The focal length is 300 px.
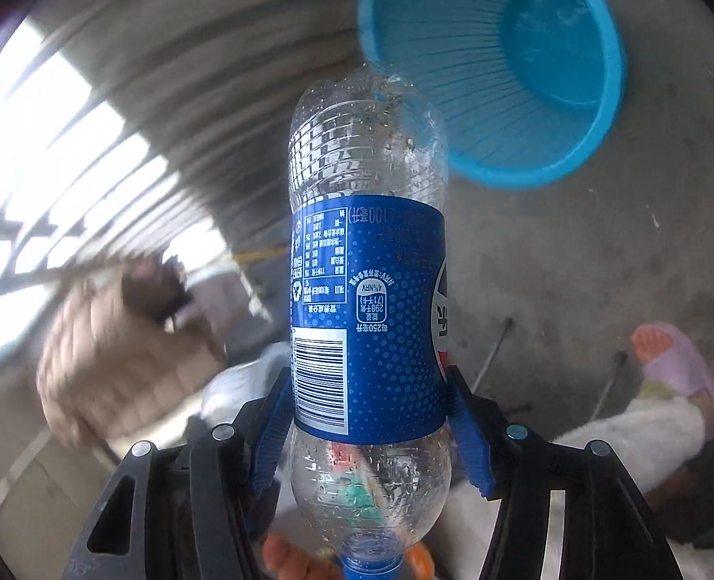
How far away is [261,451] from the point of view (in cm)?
7.4

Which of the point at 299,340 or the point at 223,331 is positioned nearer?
the point at 299,340

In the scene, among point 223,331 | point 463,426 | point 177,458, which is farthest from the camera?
point 223,331

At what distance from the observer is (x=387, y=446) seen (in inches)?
3.49

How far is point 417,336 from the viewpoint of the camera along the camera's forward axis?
0.093 m

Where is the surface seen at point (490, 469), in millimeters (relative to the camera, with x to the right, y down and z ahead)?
(34, 47, 62)

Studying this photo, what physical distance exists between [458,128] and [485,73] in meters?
0.091

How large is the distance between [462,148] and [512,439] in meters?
0.279

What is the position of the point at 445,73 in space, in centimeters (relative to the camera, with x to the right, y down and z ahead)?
(8.9, -23.1, 24.7)

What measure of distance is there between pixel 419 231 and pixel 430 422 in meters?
0.065

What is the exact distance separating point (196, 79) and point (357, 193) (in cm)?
50.7

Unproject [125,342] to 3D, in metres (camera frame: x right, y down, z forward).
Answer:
(-0.627, 0.132, 0.621)

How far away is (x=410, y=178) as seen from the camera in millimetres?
99

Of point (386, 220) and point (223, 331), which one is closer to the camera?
point (386, 220)

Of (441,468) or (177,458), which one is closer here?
(177,458)

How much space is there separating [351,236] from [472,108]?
28.2 centimetres

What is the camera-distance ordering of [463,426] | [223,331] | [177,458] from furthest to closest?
[223,331]
[463,426]
[177,458]

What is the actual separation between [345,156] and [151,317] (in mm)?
913

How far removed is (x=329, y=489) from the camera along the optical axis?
0.088 meters

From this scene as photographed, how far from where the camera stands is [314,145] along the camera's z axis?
10.4 centimetres

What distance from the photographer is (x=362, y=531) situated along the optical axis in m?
0.084

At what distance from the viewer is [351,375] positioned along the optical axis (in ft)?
0.292

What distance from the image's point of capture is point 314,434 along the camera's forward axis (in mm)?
94
